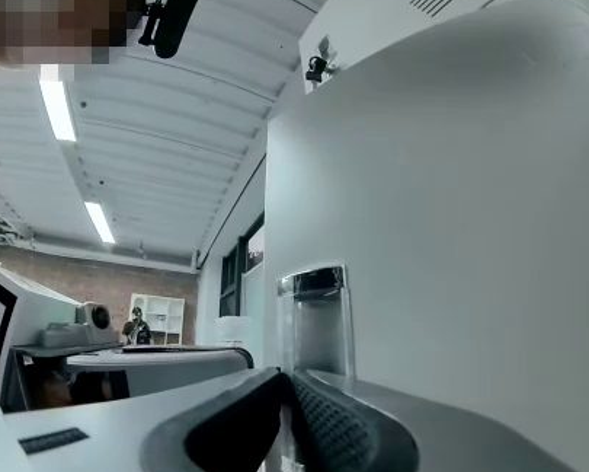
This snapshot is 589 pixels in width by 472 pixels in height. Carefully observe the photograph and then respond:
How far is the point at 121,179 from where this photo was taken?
2208 millimetres

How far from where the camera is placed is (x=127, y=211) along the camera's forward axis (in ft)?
9.12

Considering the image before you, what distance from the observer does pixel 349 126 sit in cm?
12.9

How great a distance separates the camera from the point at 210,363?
10.6cm

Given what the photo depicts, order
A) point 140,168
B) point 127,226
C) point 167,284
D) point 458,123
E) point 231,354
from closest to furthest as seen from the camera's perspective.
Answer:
point 458,123, point 231,354, point 140,168, point 127,226, point 167,284

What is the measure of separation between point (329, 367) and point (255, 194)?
229.7 centimetres

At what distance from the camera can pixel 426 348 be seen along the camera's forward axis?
2.85 inches

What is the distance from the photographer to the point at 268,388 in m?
0.09

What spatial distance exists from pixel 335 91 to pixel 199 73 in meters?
1.80

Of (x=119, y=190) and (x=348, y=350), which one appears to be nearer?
(x=348, y=350)

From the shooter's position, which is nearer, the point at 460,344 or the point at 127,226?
the point at 460,344

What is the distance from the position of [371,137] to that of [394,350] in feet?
0.36

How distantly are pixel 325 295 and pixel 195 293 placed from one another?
4.62 meters

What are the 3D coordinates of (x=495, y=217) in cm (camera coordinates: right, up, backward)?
(8.0, 0.9, -7.0)

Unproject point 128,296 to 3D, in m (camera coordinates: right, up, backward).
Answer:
(-3.106, -1.064, -3.427)

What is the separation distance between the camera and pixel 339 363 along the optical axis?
0.09m

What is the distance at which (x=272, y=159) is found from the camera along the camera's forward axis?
0.16 meters

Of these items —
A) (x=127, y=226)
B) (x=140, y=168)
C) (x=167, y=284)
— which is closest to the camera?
(x=140, y=168)

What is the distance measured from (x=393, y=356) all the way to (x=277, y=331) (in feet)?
0.20

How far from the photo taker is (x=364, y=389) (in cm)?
7.3

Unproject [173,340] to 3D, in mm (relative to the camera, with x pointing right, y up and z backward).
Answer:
(-2239, -1880, -3471)

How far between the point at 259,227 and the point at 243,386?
9.113 feet

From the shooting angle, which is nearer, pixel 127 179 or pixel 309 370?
pixel 309 370
